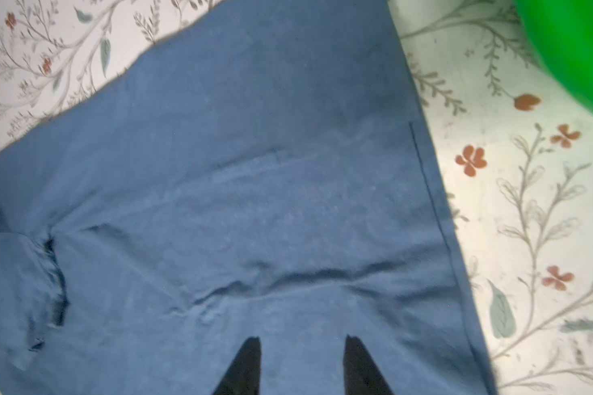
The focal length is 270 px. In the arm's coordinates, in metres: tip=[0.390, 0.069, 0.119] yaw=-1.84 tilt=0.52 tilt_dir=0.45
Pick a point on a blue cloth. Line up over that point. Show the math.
Blue cloth: at (227, 204)
Spot straight below the gripper: (354, 258)
Error right in the picture ≈ -0.108 m
Error up in the picture ≈ 0.034 m
Picture right, in the arm's axes = (cos(yaw), sin(yaw)) = (cos(-1.84), sin(-1.84)) = (-0.266, -0.964)
Picture up, in the arm's axes = (-sin(yaw), cos(yaw)) = (0.964, -0.266)
Move = error right * picture right + error up * picture up = -0.108 * (-0.266, -0.964) + 0.034 * (0.964, -0.266) = (0.062, 0.095) m
Target = tip + move = (0.390, 0.069) + (0.062, 0.095) = (0.452, 0.164) m
Length of the move = sqrt(0.062^2 + 0.095^2) = 0.113 m
Lined up before moving (within 0.02 m)? 0.113 >= 0.02, so no
